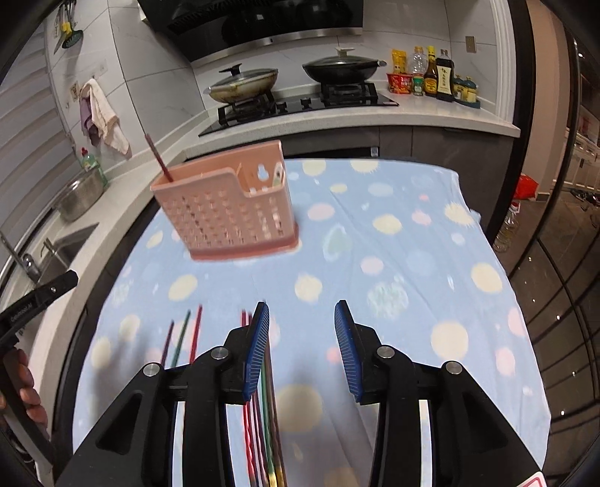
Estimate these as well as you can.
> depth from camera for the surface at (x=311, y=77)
roughly 0.775 metres
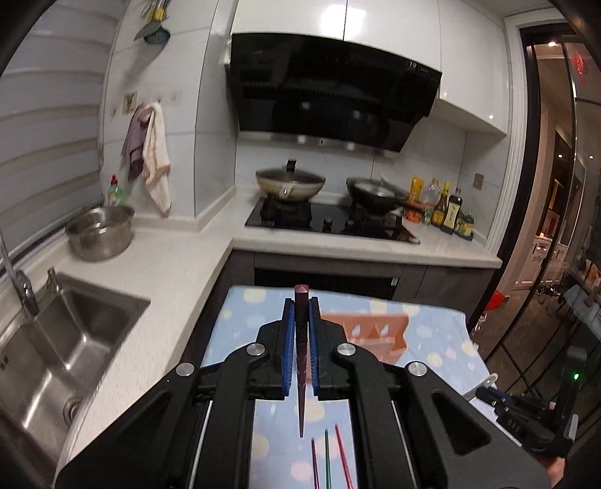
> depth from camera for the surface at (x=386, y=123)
roughly 1.004 metres
